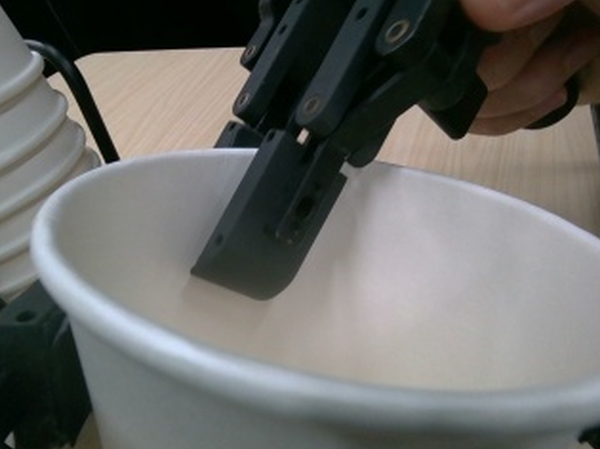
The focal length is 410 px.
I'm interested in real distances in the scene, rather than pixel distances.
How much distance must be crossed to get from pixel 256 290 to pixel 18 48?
0.12 m

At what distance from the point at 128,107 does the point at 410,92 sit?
394mm

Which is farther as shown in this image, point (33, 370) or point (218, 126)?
point (218, 126)

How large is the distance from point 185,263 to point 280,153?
0.03 meters

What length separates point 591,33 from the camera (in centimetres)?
13.1

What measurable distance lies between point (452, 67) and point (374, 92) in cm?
1.7

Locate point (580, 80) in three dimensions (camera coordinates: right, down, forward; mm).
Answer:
(93, -48, 145)

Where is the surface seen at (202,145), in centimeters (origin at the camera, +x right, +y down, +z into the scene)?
(-8.1, -6.6, 33.9)

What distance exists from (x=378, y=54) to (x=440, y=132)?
23.6cm

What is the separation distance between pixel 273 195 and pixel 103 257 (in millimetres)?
39

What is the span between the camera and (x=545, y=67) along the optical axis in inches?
5.13

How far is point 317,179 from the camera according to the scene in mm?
97

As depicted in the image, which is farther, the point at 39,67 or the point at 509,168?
the point at 509,168

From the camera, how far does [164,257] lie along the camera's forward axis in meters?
0.09

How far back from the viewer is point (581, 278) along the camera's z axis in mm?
76

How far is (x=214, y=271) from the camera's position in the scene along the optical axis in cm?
9.5

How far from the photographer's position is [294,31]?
11.4 cm

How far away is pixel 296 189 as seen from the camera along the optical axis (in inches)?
3.81

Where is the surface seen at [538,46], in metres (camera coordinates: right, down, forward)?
(0.070, -0.053, 0.128)

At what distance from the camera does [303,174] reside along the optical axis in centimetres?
9.7

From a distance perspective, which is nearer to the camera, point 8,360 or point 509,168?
point 8,360

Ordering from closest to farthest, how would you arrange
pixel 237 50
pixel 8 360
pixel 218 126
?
1. pixel 8 360
2. pixel 218 126
3. pixel 237 50

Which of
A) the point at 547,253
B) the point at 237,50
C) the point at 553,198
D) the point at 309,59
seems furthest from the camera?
the point at 237,50
